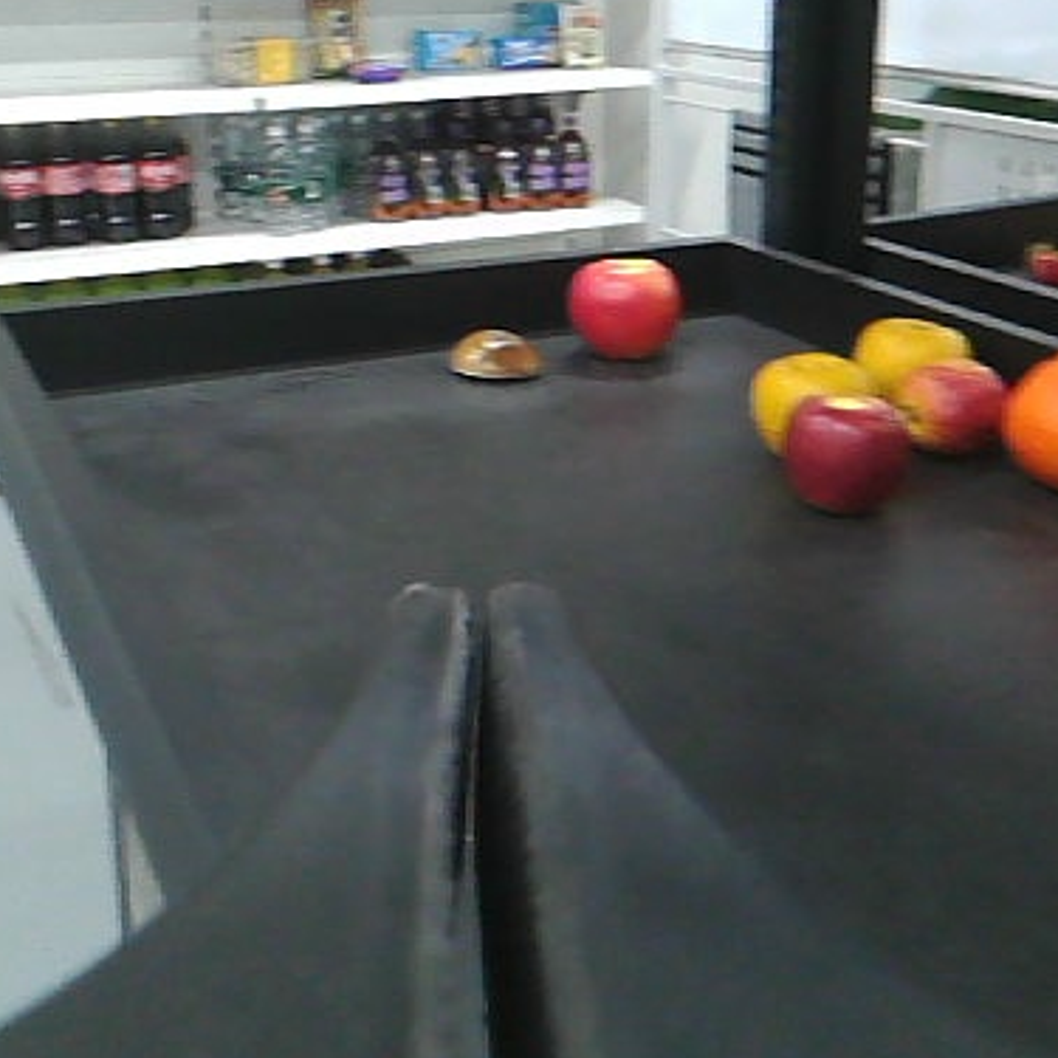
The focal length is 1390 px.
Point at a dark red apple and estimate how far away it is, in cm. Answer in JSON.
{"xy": [850, 450], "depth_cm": 87.4}
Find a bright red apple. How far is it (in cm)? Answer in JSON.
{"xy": [949, 402], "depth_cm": 97.7}
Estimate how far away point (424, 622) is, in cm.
11.1
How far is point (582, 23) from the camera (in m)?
3.113
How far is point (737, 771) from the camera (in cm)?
62.7
